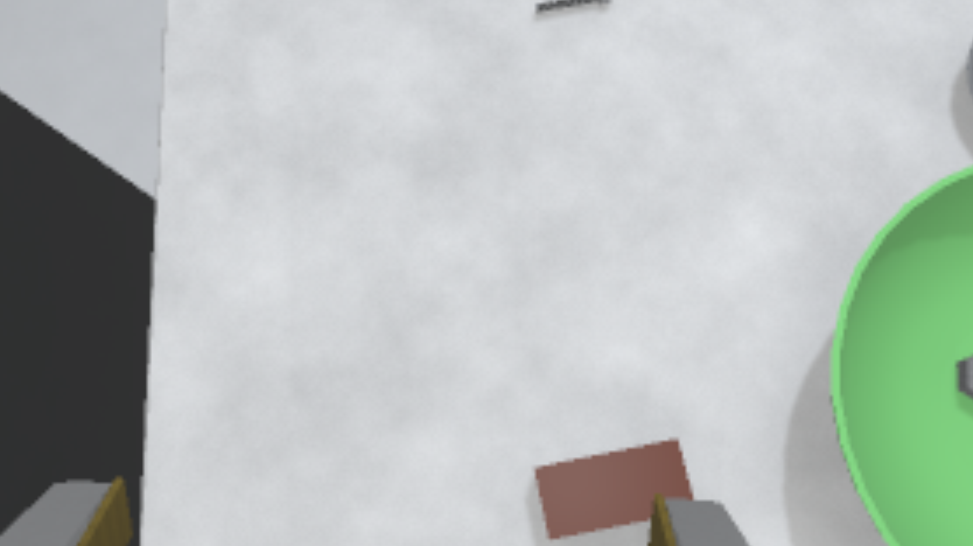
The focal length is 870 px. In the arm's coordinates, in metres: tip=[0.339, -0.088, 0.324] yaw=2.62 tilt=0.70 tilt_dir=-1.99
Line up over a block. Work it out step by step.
Block: pixel (610, 488)
Where the gripper would land if lowered vertically: (500, 485)
Error right in the picture ≈ 0.045 m
Error up in the picture ≈ 0.000 m
Picture right, in the arm's axes = (cos(yaw), sin(yaw)) = (cos(2.62), sin(2.62)) = (-0.867, 0.498)
Picture up, in the arm's axes = (-sin(yaw), cos(yaw)) = (-0.498, -0.867)
Move = error right × picture right + error up × picture up = 0.045 × (-0.867, 0.498) + 0.000 × (-0.498, -0.867) = (-0.039, 0.022) m
Goal = tip + move = (0.339, -0.088) + (-0.039, 0.022) = (0.300, -0.066) m
Length of the move = √((-0.039)² + 0.022²) = 0.045 m
Lined up before the move (within 0.02 m)? 0.045 ≥ 0.02, so no
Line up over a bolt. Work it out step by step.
Bolt: pixel (575, 1)
Where the gripper would land if lowered vertically: (500, 485)
Error right in the picture ≈ 0.033 m
Error up in the picture ≈ 0.229 m
Picture right, in the arm's axes = (cos(yaw), sin(yaw)) = (cos(2.62), sin(2.62)) = (-0.867, 0.498)
Picture up, in the arm's axes = (-sin(yaw), cos(yaw)) = (-0.498, -0.867)
Move = error right × picture right + error up × picture up = 0.033 × (-0.867, 0.498) + 0.229 × (-0.498, -0.867) = (-0.143, -0.182) m
Goal = tip + move = (0.339, -0.088) + (-0.143, -0.182) = (0.196, -0.270) m
Length of the move = √((-0.143)² + (-0.182)²) = 0.231 m
Lined up before the move (within 0.02 m)? 0.231 ≥ 0.02, so no
